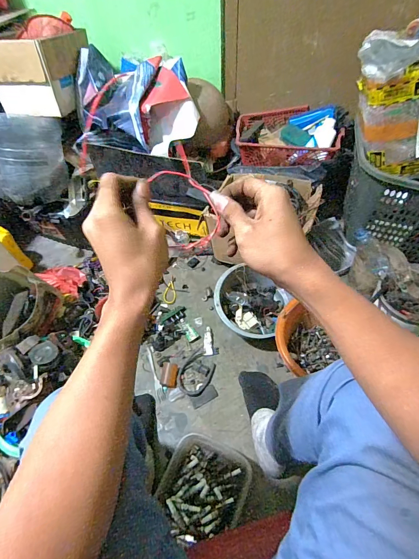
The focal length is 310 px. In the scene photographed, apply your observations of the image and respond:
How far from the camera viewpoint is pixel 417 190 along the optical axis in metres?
0.81

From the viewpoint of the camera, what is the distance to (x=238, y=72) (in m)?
1.07

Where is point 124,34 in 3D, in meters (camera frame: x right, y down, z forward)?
(-0.285, -0.817, 1.026)

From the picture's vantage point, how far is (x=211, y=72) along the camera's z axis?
106.4cm

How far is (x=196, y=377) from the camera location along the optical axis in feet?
2.78

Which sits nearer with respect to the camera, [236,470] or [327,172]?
[236,470]

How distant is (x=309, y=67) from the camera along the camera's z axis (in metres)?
1.00

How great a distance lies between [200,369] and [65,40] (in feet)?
3.22

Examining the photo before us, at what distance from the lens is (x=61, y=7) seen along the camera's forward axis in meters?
1.00

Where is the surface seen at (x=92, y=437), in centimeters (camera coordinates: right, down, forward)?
(-9.8, 13.2, 25.7)

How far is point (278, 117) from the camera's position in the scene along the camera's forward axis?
113.5 cm

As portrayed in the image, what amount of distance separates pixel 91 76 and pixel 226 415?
1.03 meters

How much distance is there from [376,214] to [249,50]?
2.228 ft

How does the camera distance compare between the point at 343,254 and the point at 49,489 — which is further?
the point at 343,254

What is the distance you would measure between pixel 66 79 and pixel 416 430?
3.731ft

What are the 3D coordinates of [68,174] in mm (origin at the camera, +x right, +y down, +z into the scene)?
(-490, -366, 1068)

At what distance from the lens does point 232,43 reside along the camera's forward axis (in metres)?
1.00

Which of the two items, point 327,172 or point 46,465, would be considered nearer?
point 46,465

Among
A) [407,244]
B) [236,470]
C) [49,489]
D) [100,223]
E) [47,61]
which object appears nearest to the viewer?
[49,489]

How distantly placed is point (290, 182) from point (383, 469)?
798 millimetres

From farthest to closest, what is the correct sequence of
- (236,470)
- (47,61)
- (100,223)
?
(47,61) > (236,470) > (100,223)

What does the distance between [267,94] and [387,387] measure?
44.01 inches

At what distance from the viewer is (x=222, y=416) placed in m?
0.79
